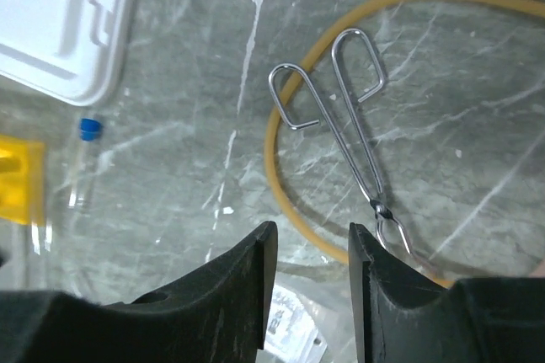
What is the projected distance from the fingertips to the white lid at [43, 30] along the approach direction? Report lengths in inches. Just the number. 7.8
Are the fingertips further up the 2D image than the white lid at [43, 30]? no
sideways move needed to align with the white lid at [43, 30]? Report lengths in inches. left 8.8
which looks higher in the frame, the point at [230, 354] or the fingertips the fingertips
